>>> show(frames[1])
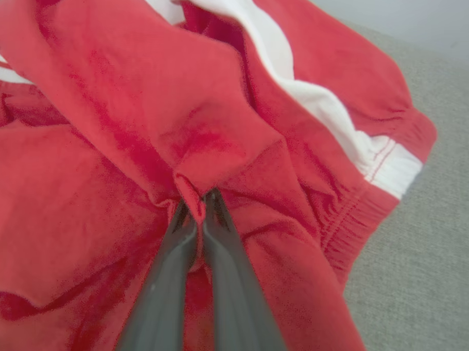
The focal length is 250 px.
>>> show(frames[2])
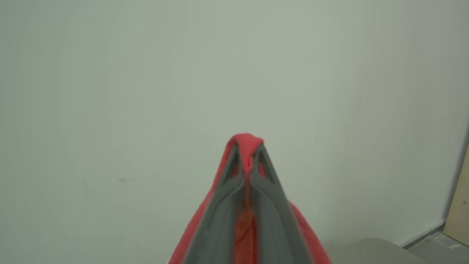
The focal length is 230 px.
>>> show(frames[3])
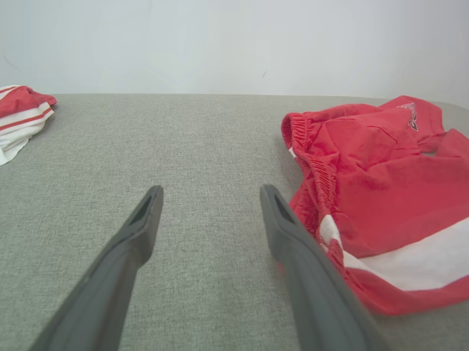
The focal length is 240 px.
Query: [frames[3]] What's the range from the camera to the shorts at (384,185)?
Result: Somewhere near 225 millimetres.
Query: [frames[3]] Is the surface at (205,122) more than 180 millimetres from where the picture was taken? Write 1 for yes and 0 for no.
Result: 1
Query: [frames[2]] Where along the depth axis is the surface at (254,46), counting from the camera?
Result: The depth is 499 millimetres.
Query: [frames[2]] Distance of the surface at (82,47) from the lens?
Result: About 391 millimetres.
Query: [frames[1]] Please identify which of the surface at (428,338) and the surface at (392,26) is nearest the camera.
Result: Closer: the surface at (428,338)
